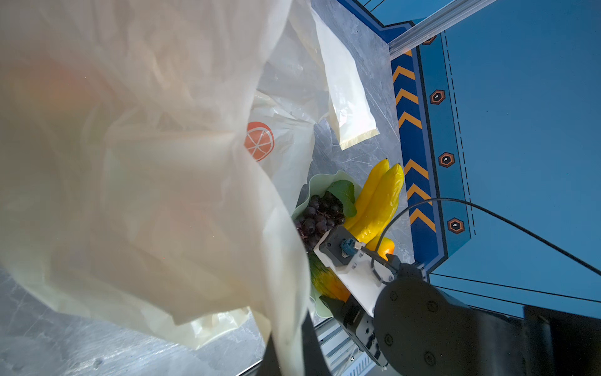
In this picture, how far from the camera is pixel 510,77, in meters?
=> 0.565 meters.
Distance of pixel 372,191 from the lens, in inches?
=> 15.2 inches.
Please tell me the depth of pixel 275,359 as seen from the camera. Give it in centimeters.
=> 6.2 centimeters.
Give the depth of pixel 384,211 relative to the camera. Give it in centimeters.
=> 36.1 centimeters.
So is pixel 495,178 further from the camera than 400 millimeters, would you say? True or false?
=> True.
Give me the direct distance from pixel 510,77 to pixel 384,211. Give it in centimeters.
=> 56.5 centimeters.
